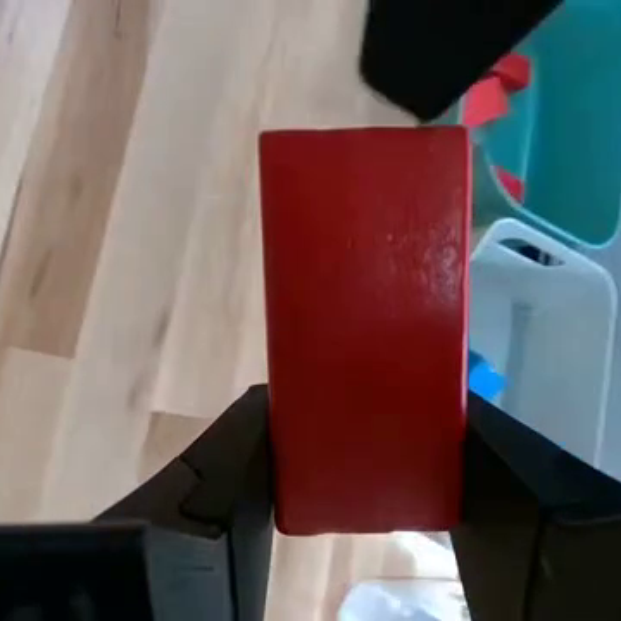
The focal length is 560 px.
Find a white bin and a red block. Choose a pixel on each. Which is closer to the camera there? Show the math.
White bin: pixel (540, 304), depth ≈ 43.0 cm
Red block: pixel (364, 188), depth ≈ 7.7 cm
Depths: 7.7 < 43.0
Closer to the camera: red block
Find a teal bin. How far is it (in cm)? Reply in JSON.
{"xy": [556, 144], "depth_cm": 45.5}
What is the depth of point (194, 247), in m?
0.314
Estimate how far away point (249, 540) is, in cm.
7.8
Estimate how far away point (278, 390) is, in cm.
8.3
